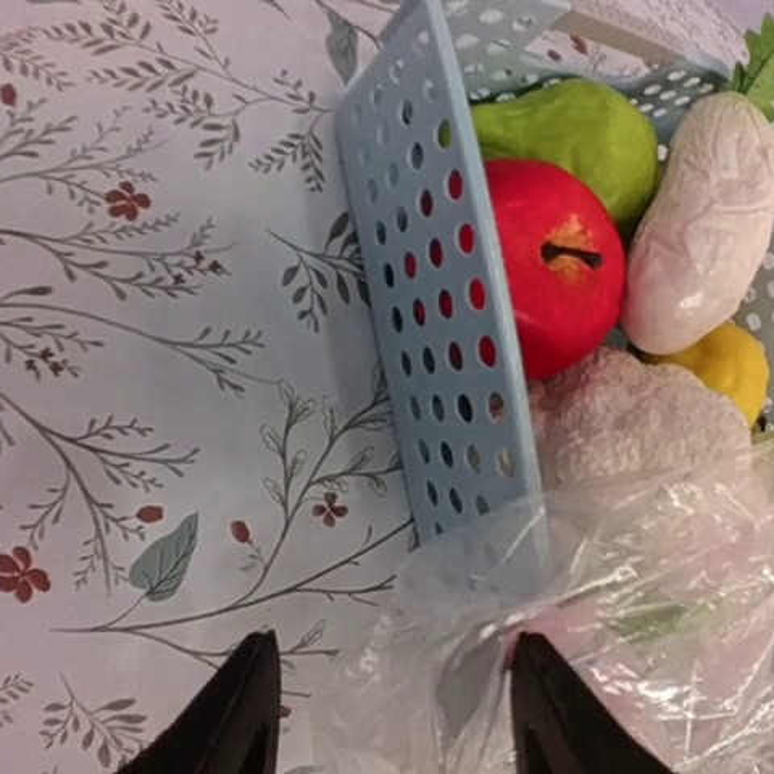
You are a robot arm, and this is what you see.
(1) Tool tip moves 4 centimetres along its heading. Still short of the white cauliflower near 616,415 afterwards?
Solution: Yes
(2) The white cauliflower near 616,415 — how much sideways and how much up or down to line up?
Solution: 6.9 centimetres right and 0.7 centimetres up, then it's aligned.
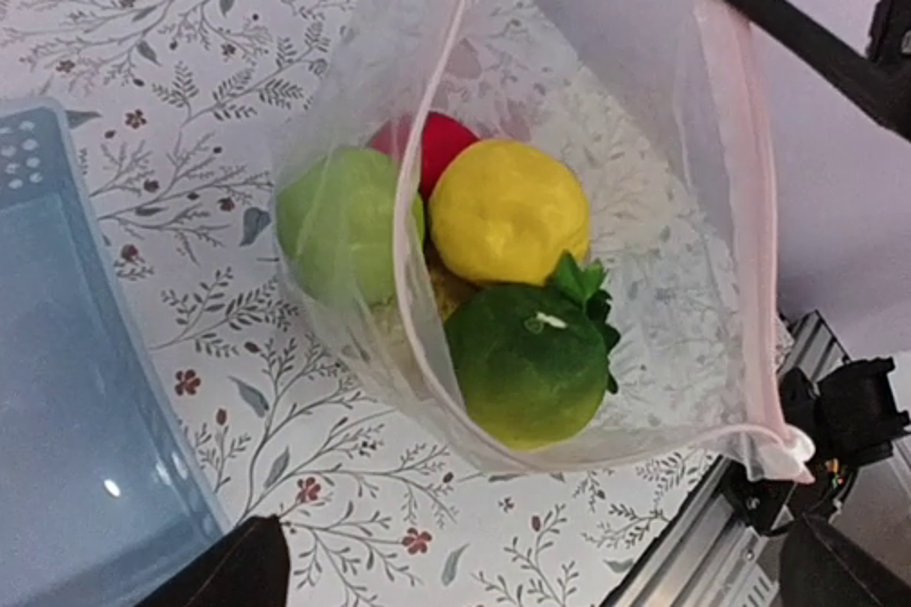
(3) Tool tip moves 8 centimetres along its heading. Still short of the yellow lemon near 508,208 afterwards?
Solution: Yes
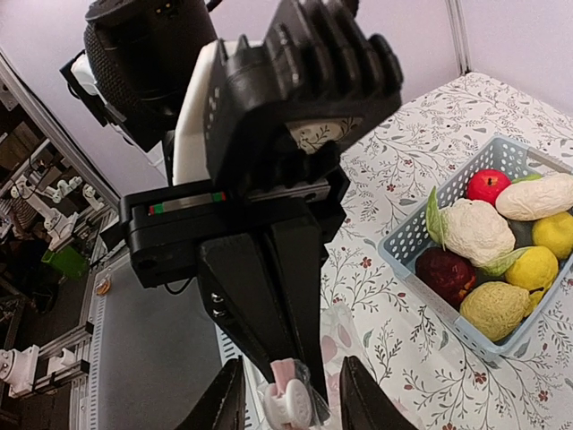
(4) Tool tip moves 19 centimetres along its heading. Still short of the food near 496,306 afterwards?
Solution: No
